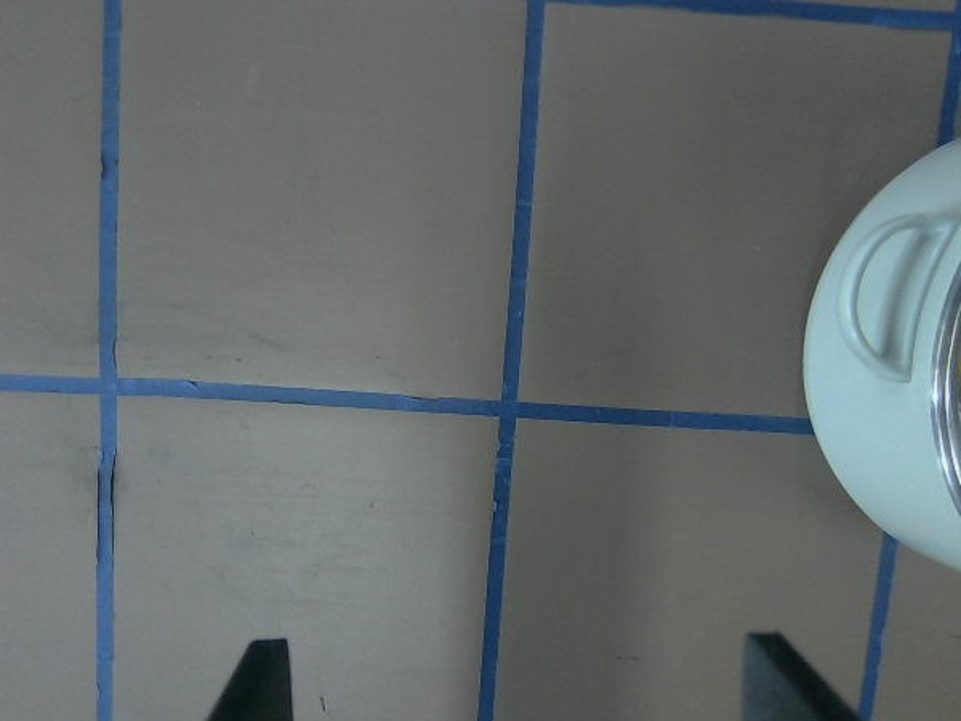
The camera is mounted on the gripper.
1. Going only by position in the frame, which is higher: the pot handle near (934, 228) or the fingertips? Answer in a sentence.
The pot handle near (934, 228) is higher in the frame.
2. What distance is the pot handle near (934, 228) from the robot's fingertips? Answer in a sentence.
The gap between the jaw tips and the pot handle near (934, 228) is about 292 millimetres.
